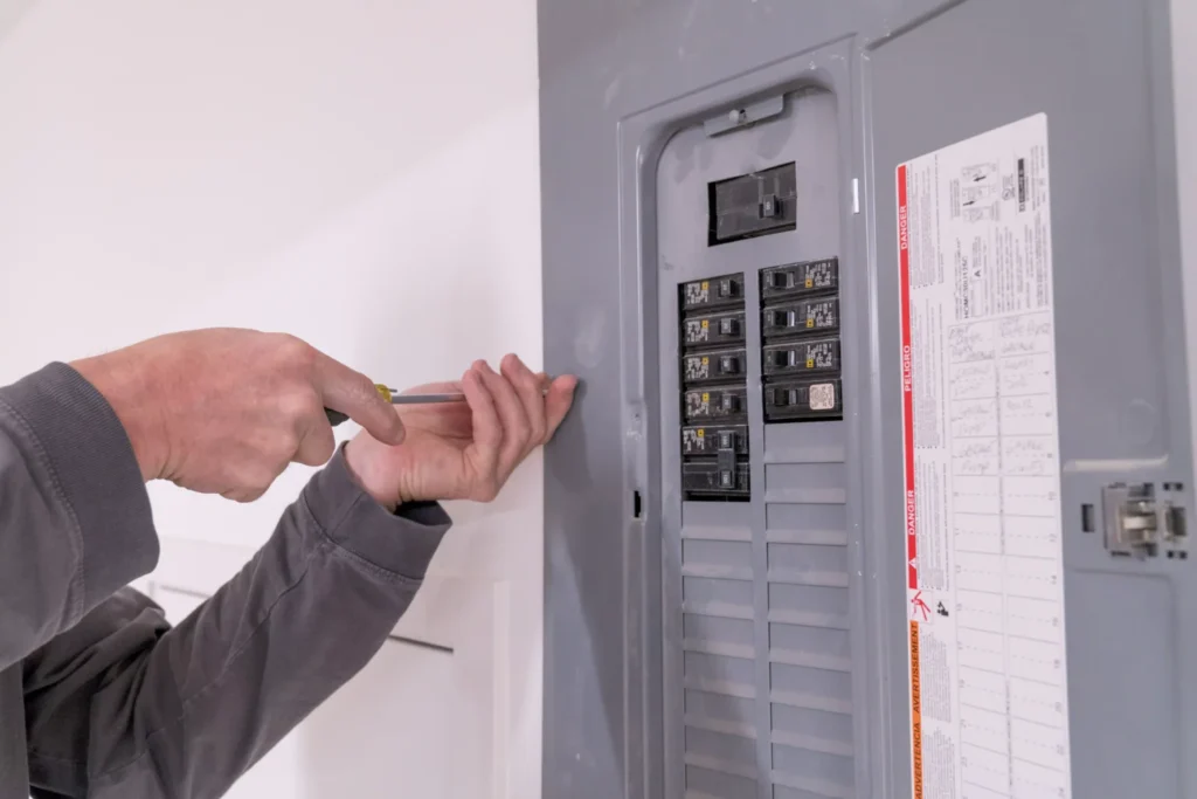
What's the depth of the shirt cuff at (375, 522) in this frame? Answer: approx. 69.4 cm
Estimate, in the real 3D scene, the distance from the shirt cuff at (375, 522) to the screwdriver at (401, 400). Answer: approx. 8.4 cm
